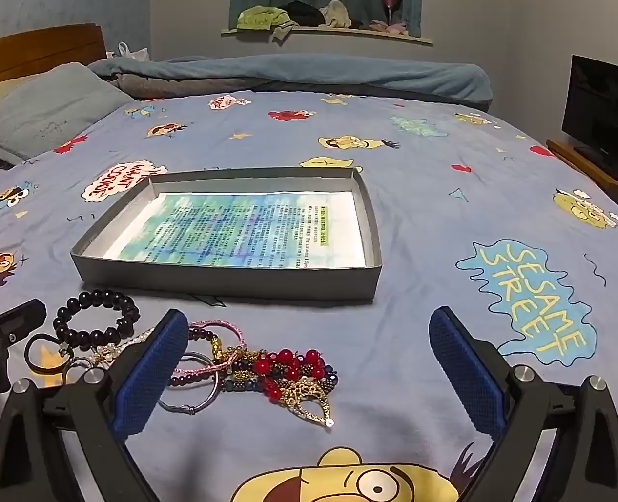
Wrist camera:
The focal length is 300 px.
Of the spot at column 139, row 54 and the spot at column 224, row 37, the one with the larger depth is the spot at column 224, row 37.
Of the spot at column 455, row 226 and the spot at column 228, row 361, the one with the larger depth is the spot at column 455, row 226.
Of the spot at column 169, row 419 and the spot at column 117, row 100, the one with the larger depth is the spot at column 117, row 100.
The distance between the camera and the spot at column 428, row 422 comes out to 15 cm.
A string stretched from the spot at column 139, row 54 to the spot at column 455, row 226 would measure 223 cm.
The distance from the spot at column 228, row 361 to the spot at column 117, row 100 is 127 cm.
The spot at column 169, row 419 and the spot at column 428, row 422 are 16 cm apart.
